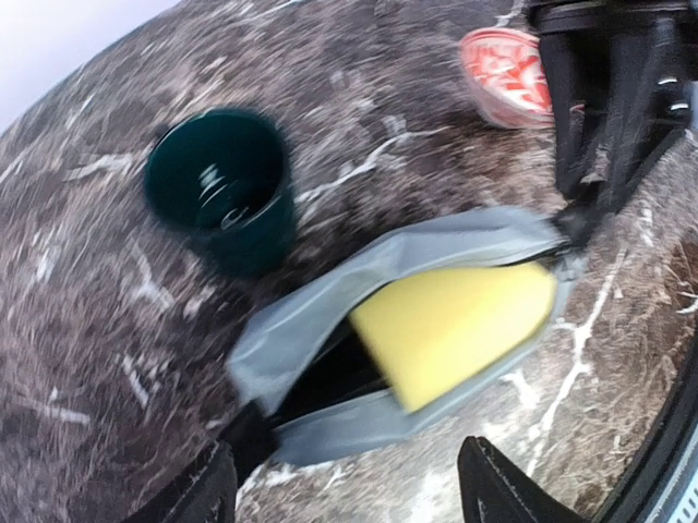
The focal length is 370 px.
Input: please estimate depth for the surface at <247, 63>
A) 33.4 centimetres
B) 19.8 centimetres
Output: A) 33.4 centimetres
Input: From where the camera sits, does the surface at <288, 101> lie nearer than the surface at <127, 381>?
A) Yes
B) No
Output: B) No
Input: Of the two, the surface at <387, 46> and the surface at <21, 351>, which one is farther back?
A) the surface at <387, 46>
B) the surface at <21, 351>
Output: A) the surface at <387, 46>
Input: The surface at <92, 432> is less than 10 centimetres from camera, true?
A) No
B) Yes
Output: A) No
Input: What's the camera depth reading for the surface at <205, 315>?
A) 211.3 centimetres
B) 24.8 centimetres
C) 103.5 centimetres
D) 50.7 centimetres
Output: B) 24.8 centimetres
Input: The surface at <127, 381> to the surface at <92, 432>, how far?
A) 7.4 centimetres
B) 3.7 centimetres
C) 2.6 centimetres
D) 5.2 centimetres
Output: D) 5.2 centimetres
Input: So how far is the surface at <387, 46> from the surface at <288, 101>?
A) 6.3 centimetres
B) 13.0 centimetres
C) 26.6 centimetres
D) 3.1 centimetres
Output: B) 13.0 centimetres
